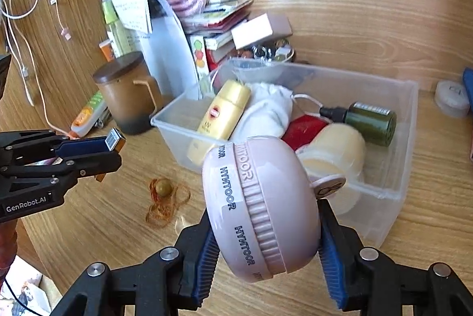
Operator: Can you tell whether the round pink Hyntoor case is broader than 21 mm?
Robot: yes
